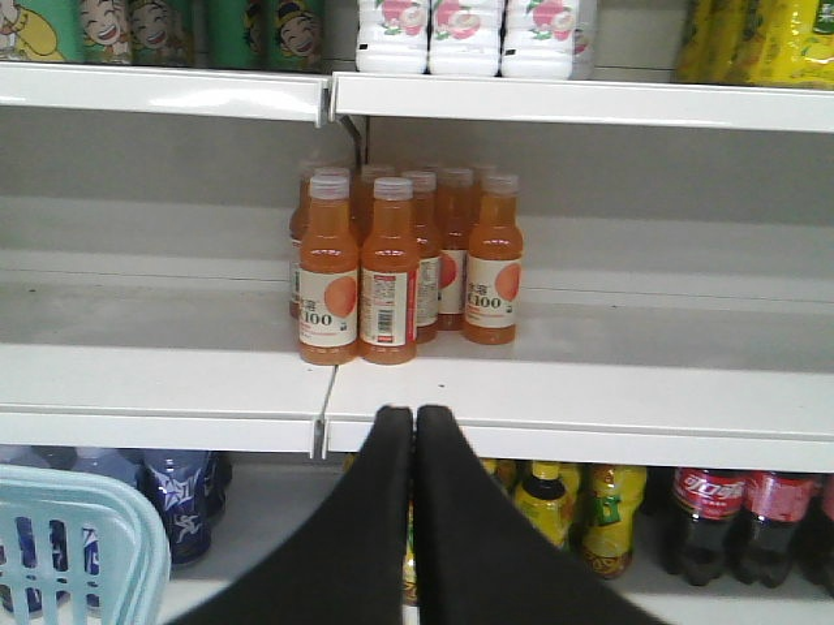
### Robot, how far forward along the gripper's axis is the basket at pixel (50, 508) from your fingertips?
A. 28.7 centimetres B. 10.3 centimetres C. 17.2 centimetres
C

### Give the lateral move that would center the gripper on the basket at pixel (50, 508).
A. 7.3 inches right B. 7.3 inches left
B

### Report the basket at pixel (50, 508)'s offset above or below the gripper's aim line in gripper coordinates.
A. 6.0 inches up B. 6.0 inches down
B

